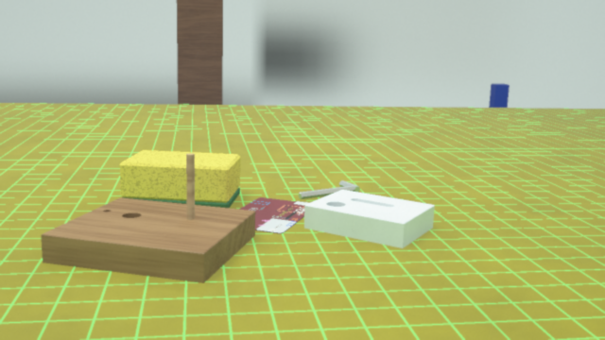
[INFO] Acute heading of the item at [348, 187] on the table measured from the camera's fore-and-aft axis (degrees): 57
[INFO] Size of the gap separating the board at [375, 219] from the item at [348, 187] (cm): 4.3
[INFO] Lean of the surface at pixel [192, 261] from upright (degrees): 0
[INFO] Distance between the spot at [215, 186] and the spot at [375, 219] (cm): 13.8
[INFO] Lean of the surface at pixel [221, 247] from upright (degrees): 0
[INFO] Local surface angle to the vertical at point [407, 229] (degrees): 0
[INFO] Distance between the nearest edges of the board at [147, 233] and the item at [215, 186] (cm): 4.1
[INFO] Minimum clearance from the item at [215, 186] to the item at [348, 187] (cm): 5.1
